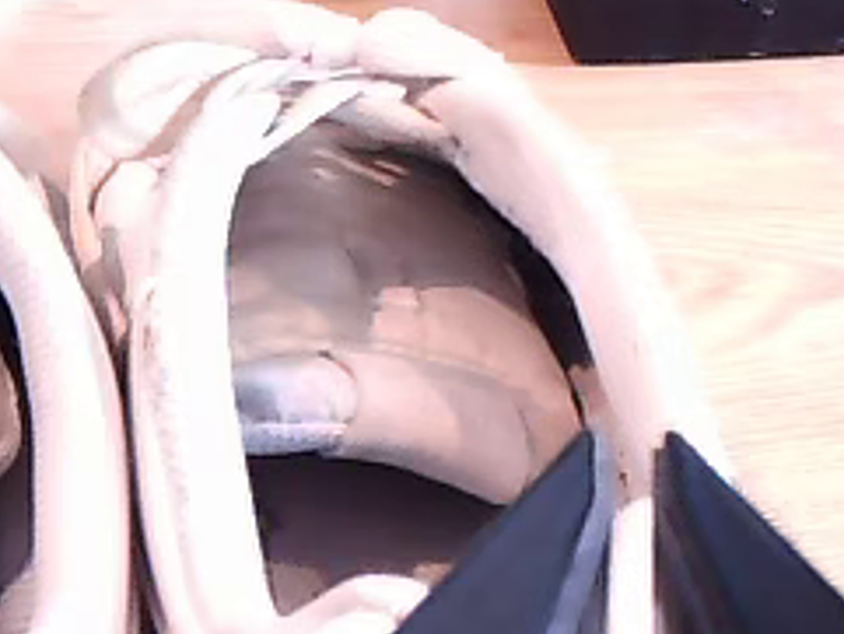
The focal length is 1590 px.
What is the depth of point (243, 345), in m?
0.24
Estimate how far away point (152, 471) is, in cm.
20.4
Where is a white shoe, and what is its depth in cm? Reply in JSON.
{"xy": [306, 187], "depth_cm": 27.1}
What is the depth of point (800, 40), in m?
0.47
